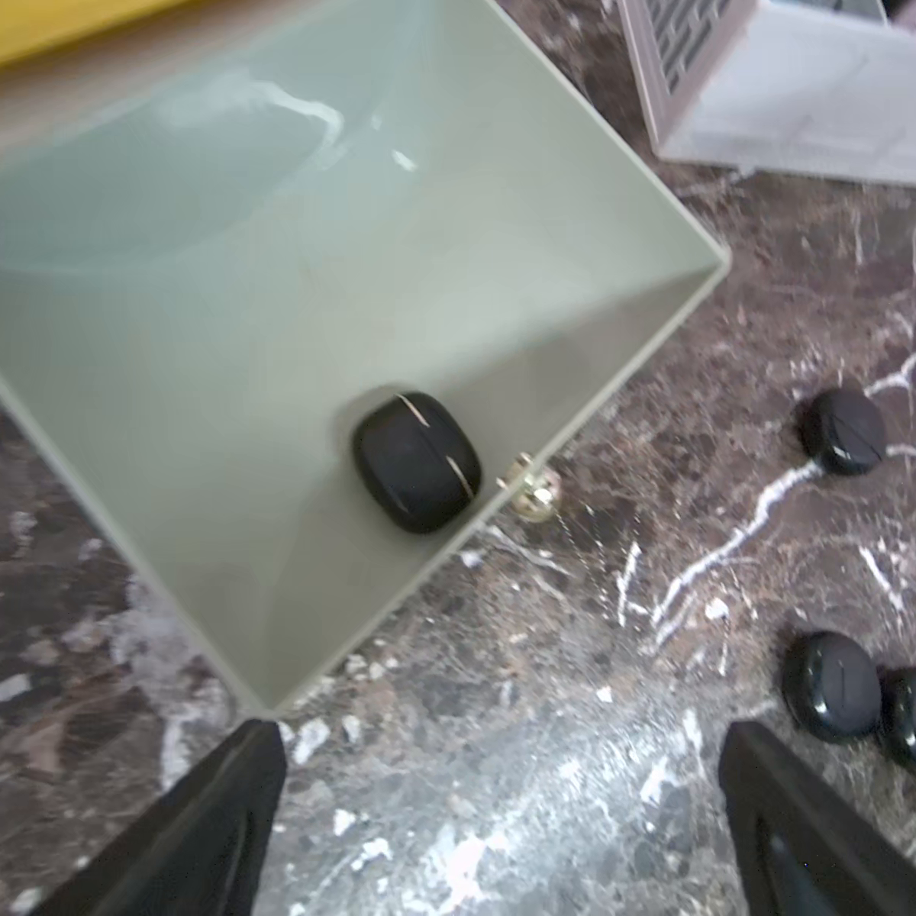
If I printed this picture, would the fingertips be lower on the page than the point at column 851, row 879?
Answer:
No.
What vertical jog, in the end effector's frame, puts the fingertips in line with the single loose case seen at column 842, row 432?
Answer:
Down 3.0 cm.
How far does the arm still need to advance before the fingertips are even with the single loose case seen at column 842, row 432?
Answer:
19.9 cm.
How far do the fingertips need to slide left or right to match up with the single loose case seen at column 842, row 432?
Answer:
Right 19.1 cm.
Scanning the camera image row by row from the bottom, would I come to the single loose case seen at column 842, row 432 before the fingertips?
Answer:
No.
